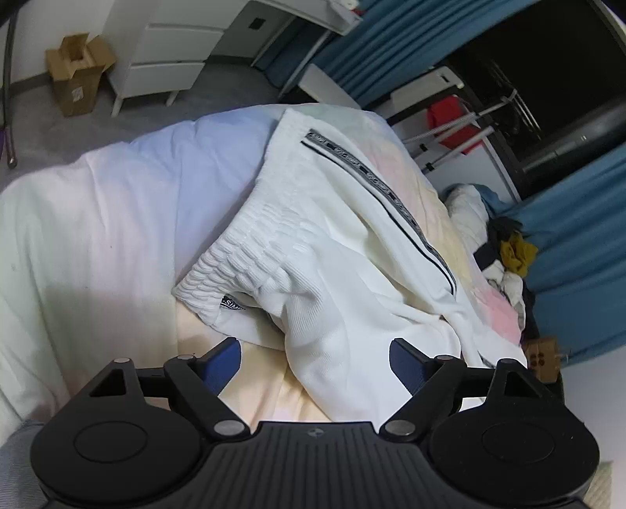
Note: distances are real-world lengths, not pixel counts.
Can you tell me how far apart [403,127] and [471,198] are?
1.993 ft

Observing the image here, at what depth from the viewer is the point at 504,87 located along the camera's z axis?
40.63 inches

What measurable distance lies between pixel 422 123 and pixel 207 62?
4.680 ft

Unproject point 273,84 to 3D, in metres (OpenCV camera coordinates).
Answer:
(-0.309, -1.317, 1.762)

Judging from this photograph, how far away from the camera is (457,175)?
1603 mm

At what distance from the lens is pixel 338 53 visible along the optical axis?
4.888ft

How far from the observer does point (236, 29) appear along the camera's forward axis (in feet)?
4.41

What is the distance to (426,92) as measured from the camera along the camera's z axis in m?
1.09

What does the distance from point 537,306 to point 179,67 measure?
2557 millimetres

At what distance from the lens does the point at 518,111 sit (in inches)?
51.93

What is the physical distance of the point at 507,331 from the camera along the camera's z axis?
75.5cm

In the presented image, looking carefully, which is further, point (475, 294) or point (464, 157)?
point (464, 157)

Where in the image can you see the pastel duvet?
[117, 203]

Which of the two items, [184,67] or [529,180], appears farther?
[529,180]

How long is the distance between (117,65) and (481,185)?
1.92 meters

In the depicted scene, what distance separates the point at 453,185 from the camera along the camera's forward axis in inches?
56.90

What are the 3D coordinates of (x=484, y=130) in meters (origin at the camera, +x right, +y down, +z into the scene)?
(0.836, -0.699, 1.166)

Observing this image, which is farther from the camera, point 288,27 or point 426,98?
point 288,27

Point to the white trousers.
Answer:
(336,250)
